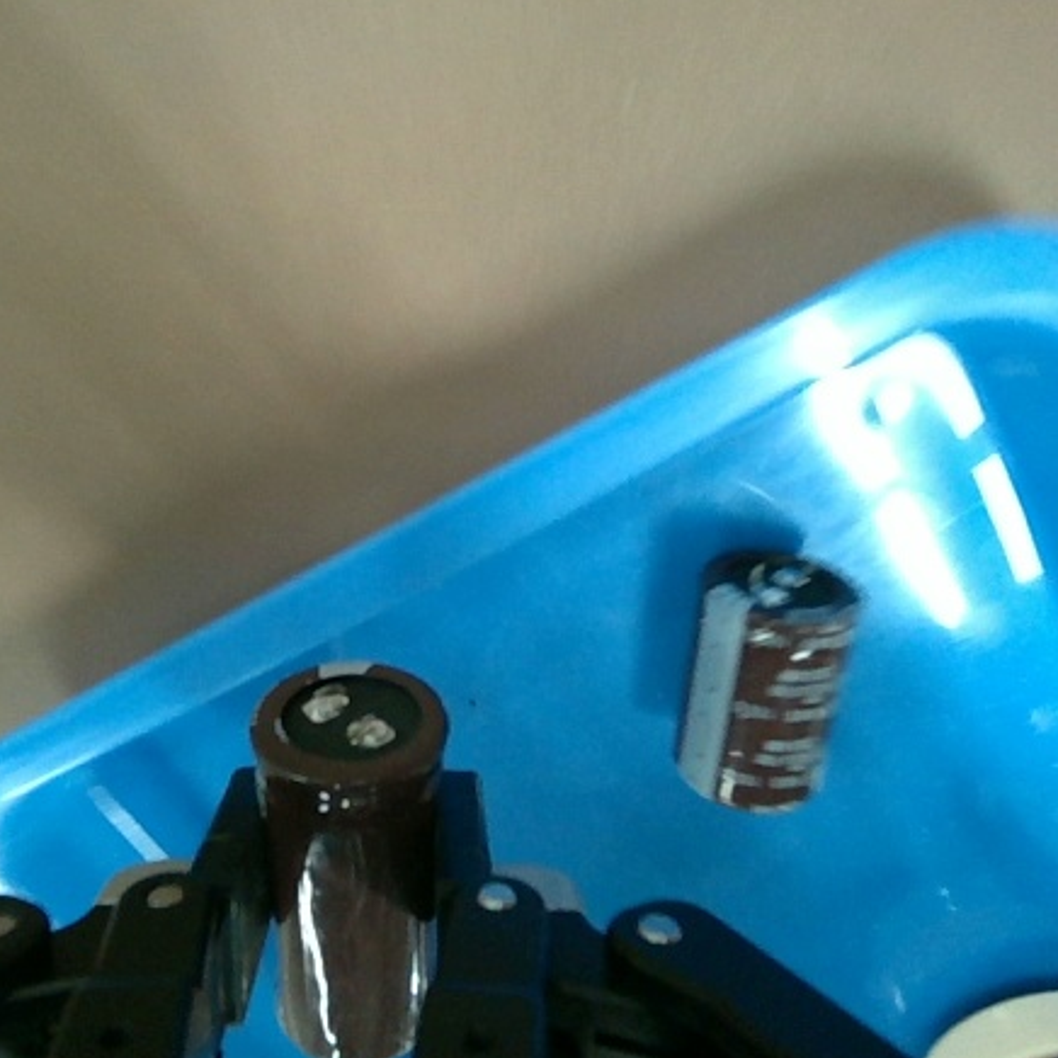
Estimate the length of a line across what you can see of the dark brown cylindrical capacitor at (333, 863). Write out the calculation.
True size ≈ 2.3 cm
Edges: (272, 863), (430, 863)
Size in the image = 430 - 272 = 158 px
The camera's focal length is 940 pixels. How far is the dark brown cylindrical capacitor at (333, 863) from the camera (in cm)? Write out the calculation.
Depth = focal length · true size / size in the image = 940 · 2.3 / 158 = 13.7 cm
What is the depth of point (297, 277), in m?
0.181
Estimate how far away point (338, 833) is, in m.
0.129
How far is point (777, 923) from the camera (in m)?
0.240
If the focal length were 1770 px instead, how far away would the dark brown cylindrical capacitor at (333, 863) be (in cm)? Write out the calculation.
Depth = focal length · true size / size in the image = 1770 · 2.3 / 158 = 25.8 cm
